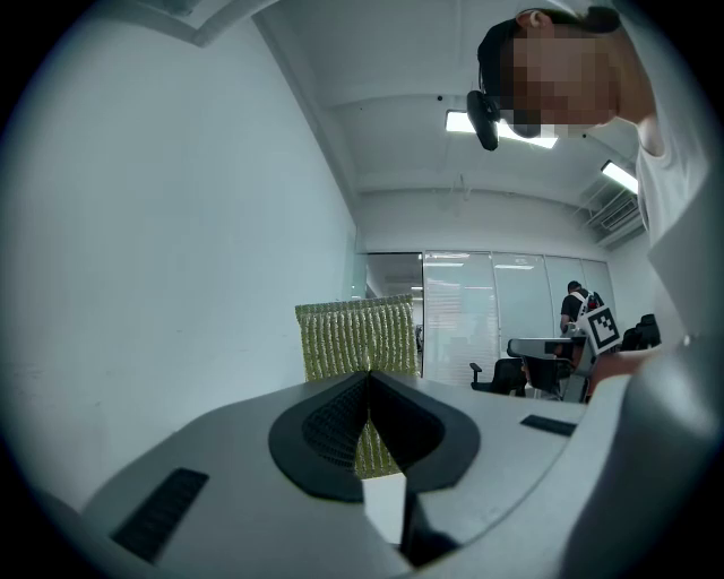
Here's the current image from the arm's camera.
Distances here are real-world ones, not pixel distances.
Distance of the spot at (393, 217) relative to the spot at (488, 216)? 1.67 meters
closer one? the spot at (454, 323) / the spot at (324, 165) The spot at (324, 165)
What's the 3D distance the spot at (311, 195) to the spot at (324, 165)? 0.43 meters
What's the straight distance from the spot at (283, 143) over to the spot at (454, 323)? 2.69 meters
